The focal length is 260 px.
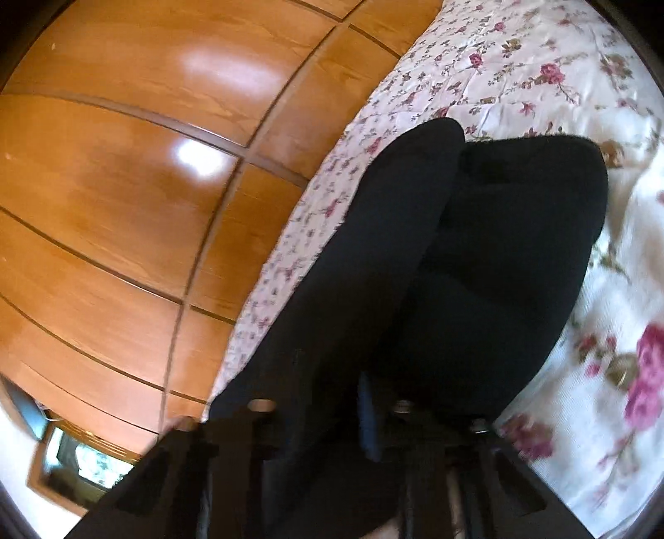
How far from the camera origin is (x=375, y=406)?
7.3cm

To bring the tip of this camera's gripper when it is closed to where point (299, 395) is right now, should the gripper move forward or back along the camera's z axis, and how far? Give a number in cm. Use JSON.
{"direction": "back", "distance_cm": 5.0}

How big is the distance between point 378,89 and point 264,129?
237 millimetres

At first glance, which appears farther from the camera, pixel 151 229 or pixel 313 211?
pixel 151 229

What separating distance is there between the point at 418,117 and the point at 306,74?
0.309m

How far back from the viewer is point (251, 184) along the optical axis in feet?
1.569

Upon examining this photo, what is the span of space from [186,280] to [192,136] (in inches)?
13.15

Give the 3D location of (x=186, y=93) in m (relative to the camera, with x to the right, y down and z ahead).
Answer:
(-0.283, -0.385, 0.334)

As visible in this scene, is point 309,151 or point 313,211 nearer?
point 313,211

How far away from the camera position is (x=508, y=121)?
120 millimetres

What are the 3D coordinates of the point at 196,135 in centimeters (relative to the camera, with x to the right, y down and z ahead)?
(-26.4, -30.2, 39.1)

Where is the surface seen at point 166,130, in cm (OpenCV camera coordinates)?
(-32.9, -31.7, 36.4)

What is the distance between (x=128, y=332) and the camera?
56.9 cm

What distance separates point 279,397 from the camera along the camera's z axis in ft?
0.255

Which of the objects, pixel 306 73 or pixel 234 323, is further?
pixel 234 323

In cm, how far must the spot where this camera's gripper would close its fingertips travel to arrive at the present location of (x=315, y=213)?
29.3

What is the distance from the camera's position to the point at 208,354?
677 millimetres

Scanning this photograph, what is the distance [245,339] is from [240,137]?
0.405 m

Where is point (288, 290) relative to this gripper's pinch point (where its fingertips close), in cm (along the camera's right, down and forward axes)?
(-5.9, -3.3, 22.8)

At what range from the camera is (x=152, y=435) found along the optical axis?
2.788ft

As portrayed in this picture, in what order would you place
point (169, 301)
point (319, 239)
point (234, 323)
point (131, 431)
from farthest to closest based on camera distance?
point (131, 431), point (234, 323), point (169, 301), point (319, 239)

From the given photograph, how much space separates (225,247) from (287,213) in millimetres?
160

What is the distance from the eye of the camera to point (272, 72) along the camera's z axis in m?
0.359

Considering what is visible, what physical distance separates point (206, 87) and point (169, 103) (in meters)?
0.084

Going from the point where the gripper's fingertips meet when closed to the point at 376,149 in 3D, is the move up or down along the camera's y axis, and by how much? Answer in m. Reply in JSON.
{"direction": "up", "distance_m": 0.211}

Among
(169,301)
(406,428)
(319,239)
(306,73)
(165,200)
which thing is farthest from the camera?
(169,301)
